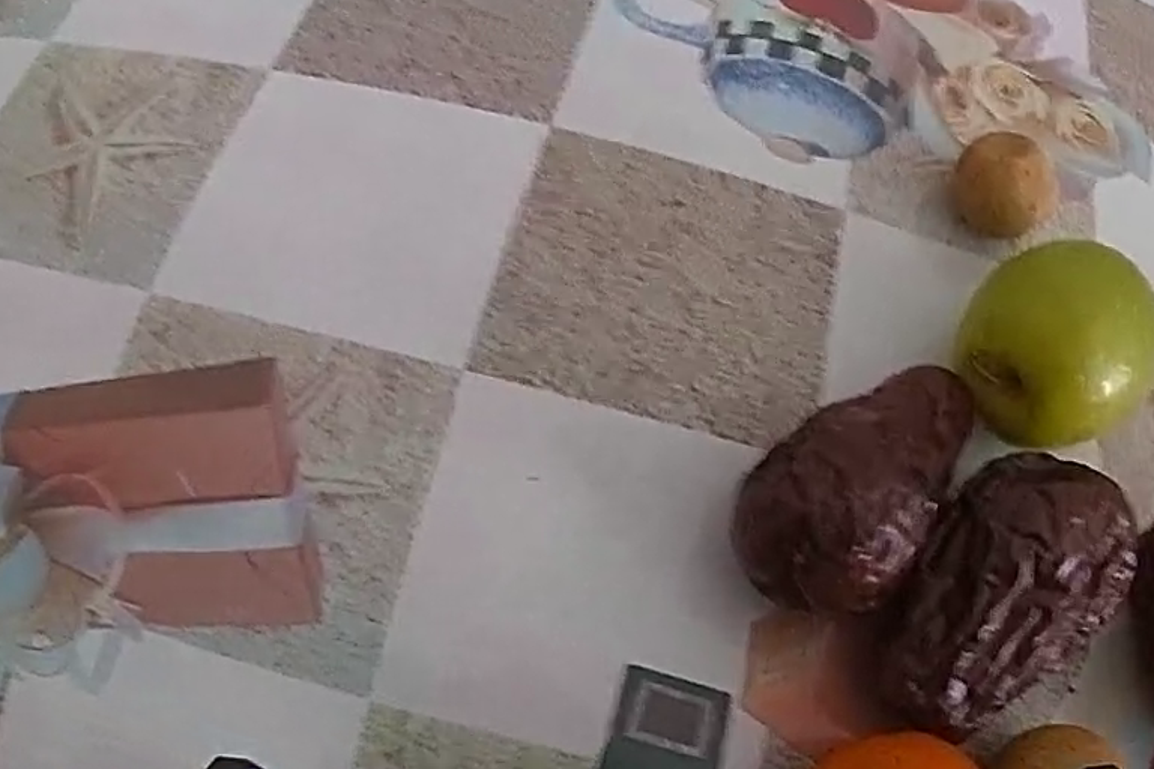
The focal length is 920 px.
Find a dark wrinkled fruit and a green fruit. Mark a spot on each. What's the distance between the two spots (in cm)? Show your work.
Dark wrinkled fruit: at (839, 505), depth ≈ 13.3 cm
Green fruit: at (1057, 350), depth ≈ 14.9 cm
Gap in the image plane ≈ 5.1 cm
Depth gap = 14.9 − 13.3 = 1.6 cm
Straight-line distance = √(gap in the image plane² + depth gap²) = √(5.1² + 1.6²) = 5.3 cm
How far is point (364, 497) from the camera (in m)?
0.15
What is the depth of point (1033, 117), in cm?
20.7
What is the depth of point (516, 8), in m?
0.19
